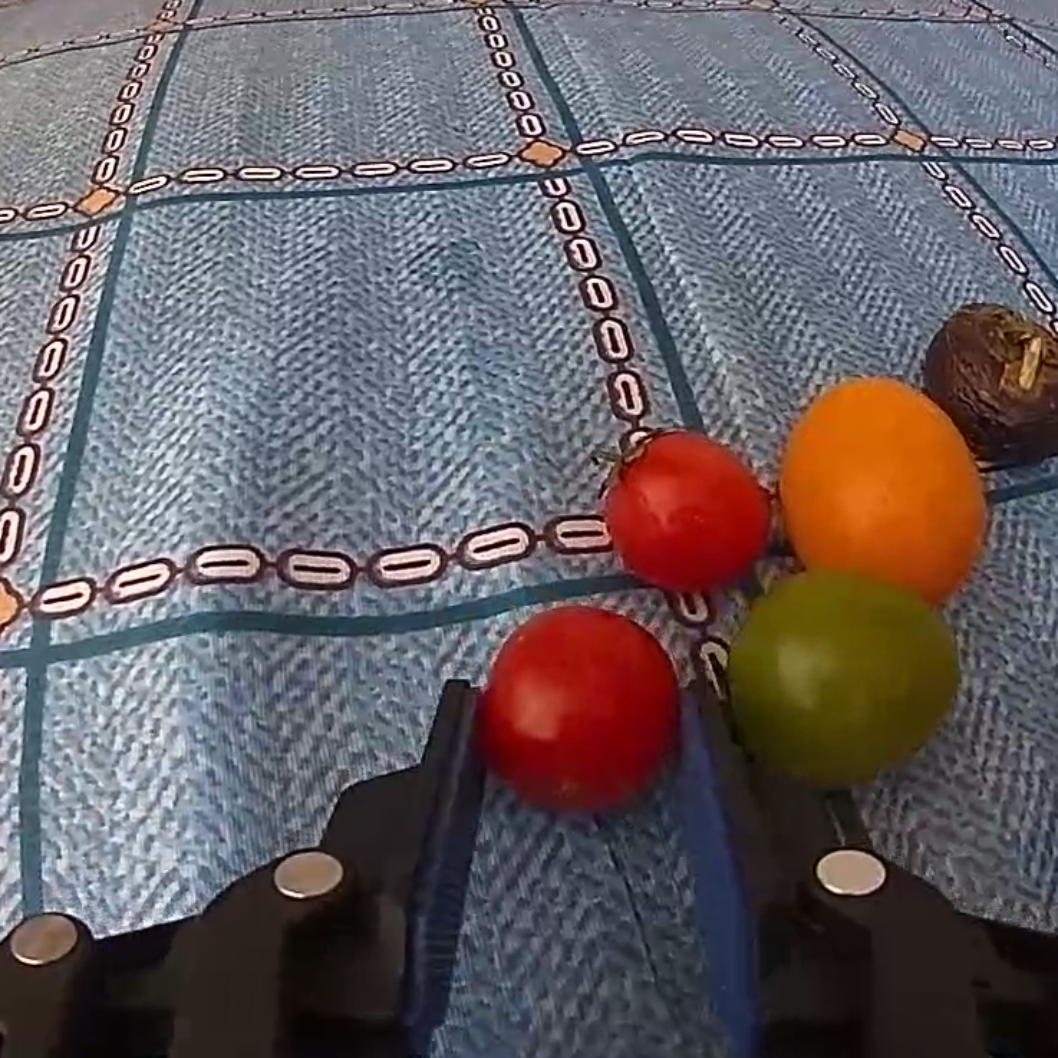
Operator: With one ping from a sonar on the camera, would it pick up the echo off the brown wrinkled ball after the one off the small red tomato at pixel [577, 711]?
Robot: yes
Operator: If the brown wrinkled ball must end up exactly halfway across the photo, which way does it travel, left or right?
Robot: left
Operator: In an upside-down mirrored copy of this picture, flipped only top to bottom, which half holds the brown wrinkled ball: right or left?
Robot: right
